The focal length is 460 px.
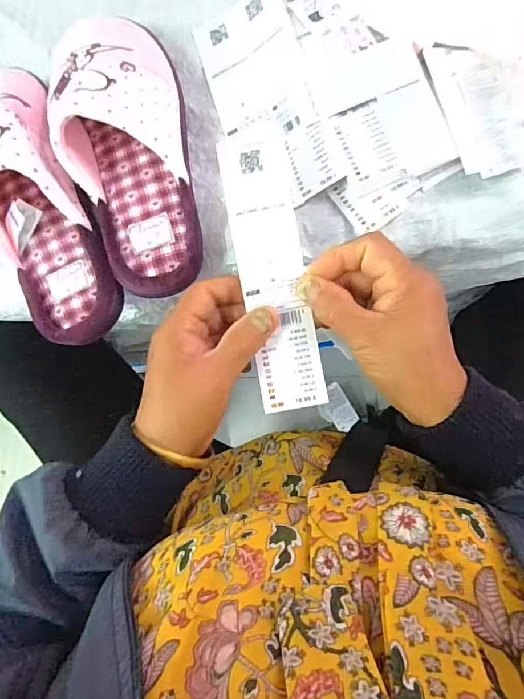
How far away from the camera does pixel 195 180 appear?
398mm

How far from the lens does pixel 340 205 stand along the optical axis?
370 millimetres

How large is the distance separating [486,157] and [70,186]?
327 mm

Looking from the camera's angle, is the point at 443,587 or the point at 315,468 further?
the point at 315,468

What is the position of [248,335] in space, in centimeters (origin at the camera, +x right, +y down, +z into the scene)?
(-0.9, -0.9, 30.0)

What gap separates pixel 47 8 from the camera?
0.436 meters

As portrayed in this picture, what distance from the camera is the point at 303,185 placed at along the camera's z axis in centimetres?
37.5

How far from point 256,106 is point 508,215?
0.718ft

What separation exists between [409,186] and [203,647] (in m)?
0.336

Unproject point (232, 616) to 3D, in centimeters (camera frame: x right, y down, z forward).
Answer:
(-1.3, 11.8, 19.5)

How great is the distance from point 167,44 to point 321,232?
224 millimetres

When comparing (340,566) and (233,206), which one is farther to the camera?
(233,206)

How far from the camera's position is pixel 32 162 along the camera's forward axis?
342 millimetres

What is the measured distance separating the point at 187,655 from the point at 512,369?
49.5 centimetres

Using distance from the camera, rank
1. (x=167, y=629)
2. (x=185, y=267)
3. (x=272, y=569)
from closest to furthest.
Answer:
(x=167, y=629) → (x=272, y=569) → (x=185, y=267)

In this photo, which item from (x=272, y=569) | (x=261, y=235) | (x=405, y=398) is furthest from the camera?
(x=261, y=235)

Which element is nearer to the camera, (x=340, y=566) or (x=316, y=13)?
(x=340, y=566)

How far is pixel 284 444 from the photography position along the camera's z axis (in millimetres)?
345

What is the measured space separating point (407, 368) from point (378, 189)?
15.3 centimetres

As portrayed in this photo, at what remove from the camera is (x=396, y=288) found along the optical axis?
284 millimetres

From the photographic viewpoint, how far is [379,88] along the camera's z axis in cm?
36.1

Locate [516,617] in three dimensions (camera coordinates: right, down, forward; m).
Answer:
(0.109, 0.115, 0.191)

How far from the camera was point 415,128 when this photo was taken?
35.5cm
